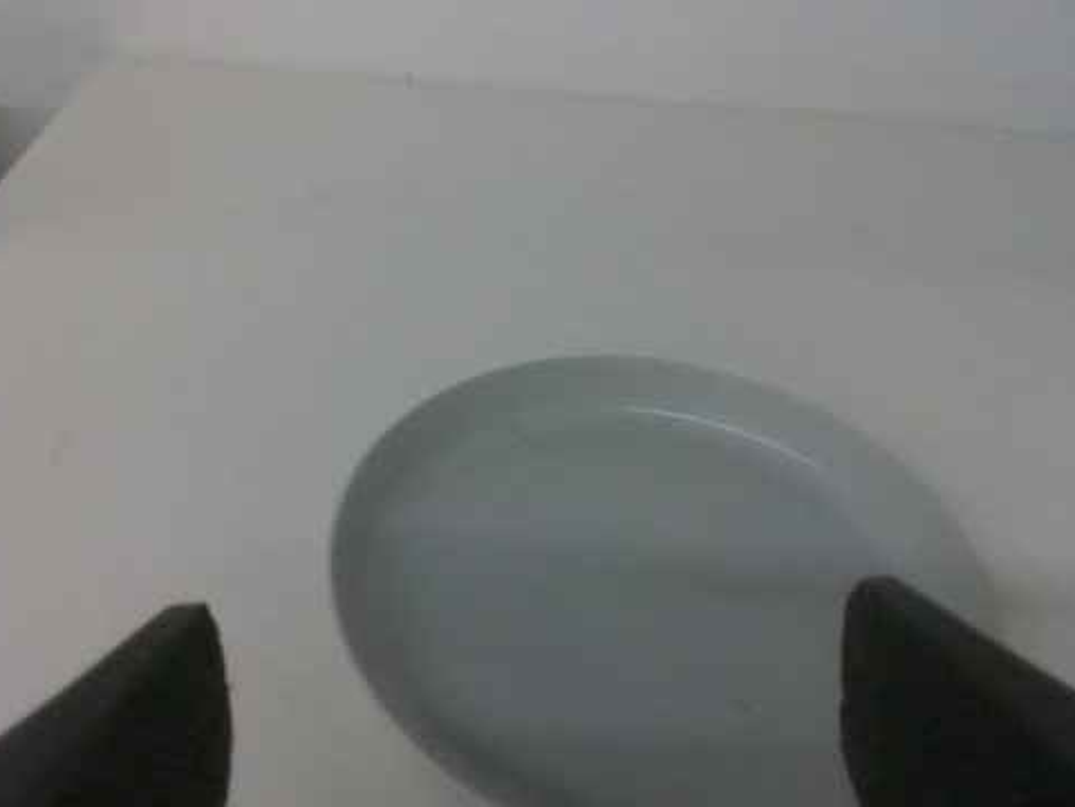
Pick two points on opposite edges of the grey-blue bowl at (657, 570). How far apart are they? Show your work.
True span ≈ 18.2 cm
Edge pixels: (332, 581), (991, 581)
Apparent span = 991 - 332 = 659 px
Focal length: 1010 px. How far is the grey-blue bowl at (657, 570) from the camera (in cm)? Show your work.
Depth = focal length × true span / apparent span = 1010 × 18.2 / 659 = 27.9 cm
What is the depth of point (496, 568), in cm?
29.4
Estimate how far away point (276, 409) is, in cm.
34.6
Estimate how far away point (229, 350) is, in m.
0.37
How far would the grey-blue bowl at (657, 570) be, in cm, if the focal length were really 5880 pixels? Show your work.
Depth = focal length × true span / apparent span = 5880 × 18.2 / 659 = 162.4 cm
